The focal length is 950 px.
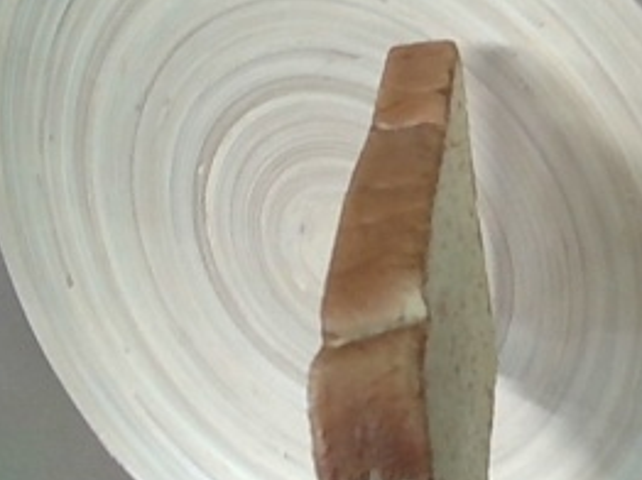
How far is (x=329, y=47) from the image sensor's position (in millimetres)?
303

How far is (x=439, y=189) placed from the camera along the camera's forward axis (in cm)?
19.2

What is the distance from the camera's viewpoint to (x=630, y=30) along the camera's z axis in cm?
23.0

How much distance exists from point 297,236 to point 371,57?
81mm

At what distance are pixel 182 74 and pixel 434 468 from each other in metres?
0.219

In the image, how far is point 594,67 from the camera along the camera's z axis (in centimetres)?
24.4

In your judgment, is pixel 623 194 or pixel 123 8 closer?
pixel 623 194

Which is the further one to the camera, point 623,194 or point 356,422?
point 623,194

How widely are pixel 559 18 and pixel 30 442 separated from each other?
1.278ft

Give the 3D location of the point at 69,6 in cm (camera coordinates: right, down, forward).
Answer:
(-8.5, -8.0, 33.5)

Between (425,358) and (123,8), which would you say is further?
(123,8)

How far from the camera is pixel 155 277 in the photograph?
39.0cm

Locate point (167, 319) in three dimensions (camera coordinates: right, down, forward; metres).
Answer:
(-0.061, 0.033, 0.395)

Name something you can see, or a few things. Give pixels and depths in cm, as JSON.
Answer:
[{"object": "plate", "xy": [167, 155], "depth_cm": 36.1}, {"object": "bread", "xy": [410, 329], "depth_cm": 16.2}]

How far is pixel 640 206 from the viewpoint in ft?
0.835

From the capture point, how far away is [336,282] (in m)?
0.170

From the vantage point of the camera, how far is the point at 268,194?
0.349 meters

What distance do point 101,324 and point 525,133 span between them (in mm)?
211
